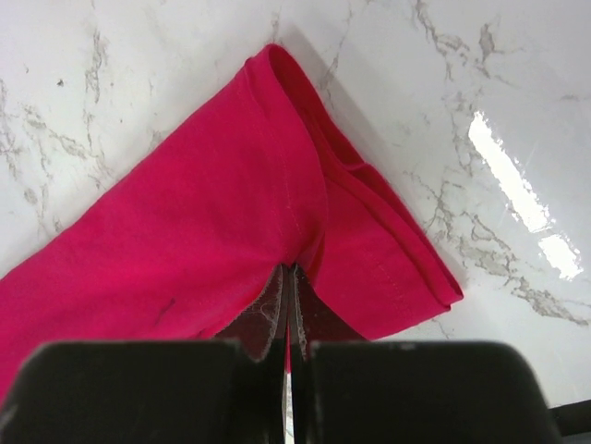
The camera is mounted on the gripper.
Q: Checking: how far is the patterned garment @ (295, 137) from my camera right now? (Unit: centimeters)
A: I don't see the patterned garment anywhere in the frame.
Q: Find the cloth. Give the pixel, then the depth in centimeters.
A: (213, 213), 20.0 cm
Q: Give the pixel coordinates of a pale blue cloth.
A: This photo doesn't show any pale blue cloth.
